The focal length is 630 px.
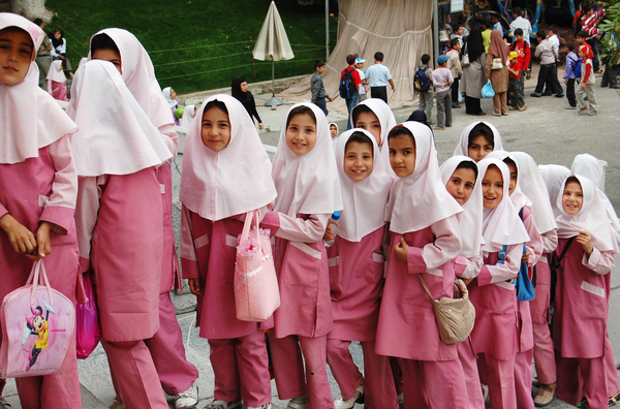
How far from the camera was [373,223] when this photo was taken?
11.4 feet

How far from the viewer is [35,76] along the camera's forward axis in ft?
8.68

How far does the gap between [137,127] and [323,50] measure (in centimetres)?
1557

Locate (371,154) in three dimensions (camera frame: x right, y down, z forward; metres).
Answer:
(0.34, -0.28, 3.46)

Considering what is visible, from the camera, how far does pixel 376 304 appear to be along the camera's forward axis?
351cm

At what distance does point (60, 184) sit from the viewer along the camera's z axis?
263 cm

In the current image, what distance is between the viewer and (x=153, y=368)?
2988 mm

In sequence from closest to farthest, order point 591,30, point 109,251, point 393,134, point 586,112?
point 109,251, point 393,134, point 586,112, point 591,30

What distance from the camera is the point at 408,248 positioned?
3.26m

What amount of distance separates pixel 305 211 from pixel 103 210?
1004mm

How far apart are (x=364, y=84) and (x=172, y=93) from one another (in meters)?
3.88

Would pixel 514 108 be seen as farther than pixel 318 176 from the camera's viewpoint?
Yes

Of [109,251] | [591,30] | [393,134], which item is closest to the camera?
[109,251]

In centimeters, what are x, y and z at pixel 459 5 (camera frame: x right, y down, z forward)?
(341, -455, 1433)

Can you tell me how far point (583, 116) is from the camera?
12.2m

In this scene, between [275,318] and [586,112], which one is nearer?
[275,318]

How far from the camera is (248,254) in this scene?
116 inches

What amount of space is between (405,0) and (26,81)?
1292 centimetres

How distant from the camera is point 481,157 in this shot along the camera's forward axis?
4.27 metres

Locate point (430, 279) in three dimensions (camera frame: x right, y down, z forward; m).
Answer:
(0.64, 0.40, 3.30)

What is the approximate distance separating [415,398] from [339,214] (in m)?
1.14

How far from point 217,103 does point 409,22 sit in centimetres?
1223
